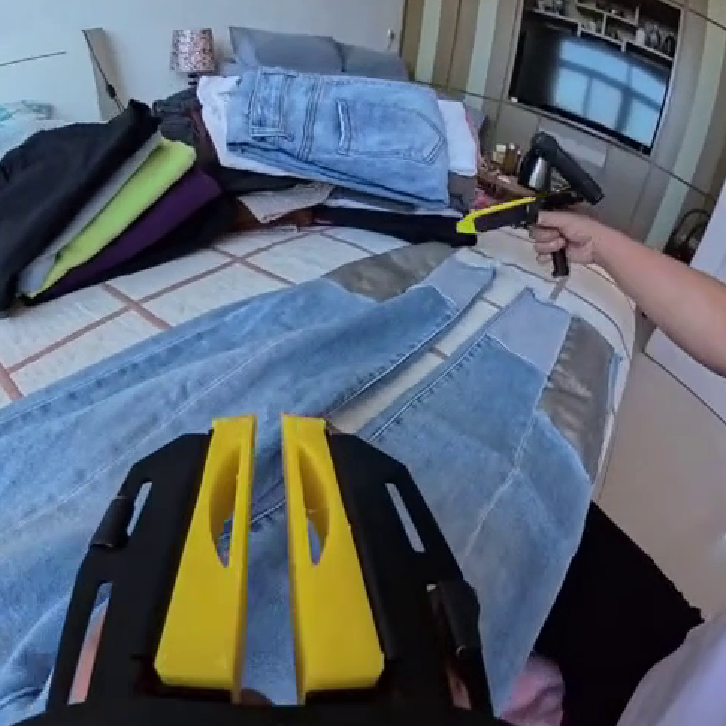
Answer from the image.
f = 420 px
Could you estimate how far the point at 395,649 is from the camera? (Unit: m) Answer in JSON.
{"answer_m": 0.061}

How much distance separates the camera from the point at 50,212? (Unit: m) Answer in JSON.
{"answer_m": 0.428}

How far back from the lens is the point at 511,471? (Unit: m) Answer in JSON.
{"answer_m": 0.389}

